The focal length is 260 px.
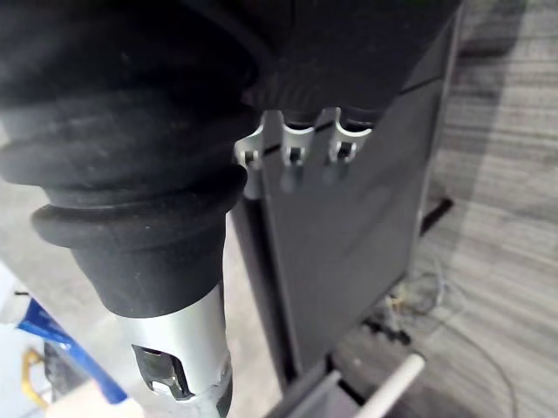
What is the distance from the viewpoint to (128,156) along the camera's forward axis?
1.73 inches

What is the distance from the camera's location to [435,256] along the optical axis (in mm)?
827

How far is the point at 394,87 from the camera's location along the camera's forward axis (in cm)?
8.2

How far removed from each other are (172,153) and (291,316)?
38.0 cm

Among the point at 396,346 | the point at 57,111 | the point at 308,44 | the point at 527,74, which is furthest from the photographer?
the point at 396,346

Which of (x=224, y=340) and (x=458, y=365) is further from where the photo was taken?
(x=458, y=365)

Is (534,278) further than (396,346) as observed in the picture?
No

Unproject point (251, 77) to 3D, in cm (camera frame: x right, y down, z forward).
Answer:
(-0.5, -3.2, 6.0)

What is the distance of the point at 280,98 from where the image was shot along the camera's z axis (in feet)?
0.252

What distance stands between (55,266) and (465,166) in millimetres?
788

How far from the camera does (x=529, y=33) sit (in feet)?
1.470

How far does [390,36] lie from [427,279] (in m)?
1.004

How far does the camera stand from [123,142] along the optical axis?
4.2 centimetres

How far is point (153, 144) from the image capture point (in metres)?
0.045

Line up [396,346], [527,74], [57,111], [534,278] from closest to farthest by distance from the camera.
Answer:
[57,111] < [527,74] < [534,278] < [396,346]

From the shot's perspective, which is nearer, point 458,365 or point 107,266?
point 107,266

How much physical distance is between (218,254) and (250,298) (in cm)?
26.1

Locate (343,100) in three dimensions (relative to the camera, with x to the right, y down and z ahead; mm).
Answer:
(23, -38, 84)

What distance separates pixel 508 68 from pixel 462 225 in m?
0.384

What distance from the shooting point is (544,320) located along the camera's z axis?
2.180 ft

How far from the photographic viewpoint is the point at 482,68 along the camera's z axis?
52.7 cm

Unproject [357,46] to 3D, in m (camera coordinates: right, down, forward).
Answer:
(0.020, -0.042, 0.063)

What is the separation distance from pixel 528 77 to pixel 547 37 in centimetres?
7.0
